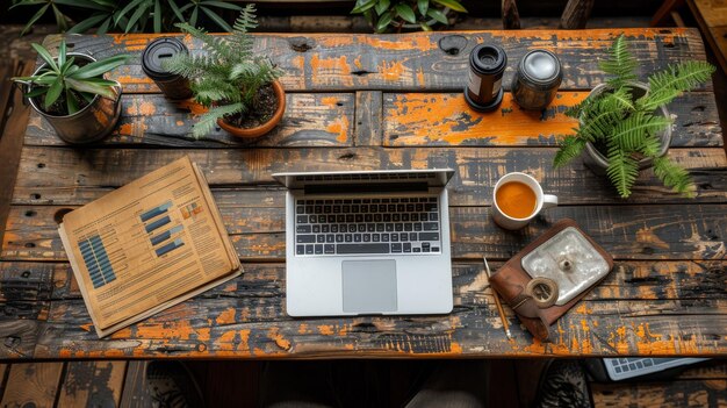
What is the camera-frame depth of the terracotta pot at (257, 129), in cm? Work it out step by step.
Edge pixels: (221, 128), (282, 85)
Real size across the line of sight ≈ 19.7 cm
Size in the image = √((282 - 221)² + (128 - 85)²) = 75 px
Focal length ≈ 530 px
Depth = focal length · real size / size in the image = 530 · 19.7 / 75 = 139.2 cm
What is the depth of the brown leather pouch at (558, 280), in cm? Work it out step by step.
Edge pixels: (515, 314), (591, 238)
Real size across the line of sight ≈ 26.1 cm
Size in the image = √((591 - 515)² + (314 - 238)²) = 107 px
Depth = focal length · real size / size in the image = 530 · 26.1 / 107 = 129.3 cm
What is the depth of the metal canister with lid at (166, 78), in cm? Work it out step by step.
Edge pixels: (169, 37), (169, 99)
Real size across the line of sight ≈ 16.4 cm
Size in the image = 99 - 37 = 62 px
Depth = focal length · real size / size in the image = 530 · 16.4 / 62 = 140.2 cm
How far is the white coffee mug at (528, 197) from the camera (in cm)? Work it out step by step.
Edge pixels: (492, 201), (557, 201)
Real size across the line of sight ≈ 16.1 cm
Size in the image = 557 - 492 = 65 px
Depth = focal length · real size / size in the image = 530 · 16.1 / 65 = 131.3 cm
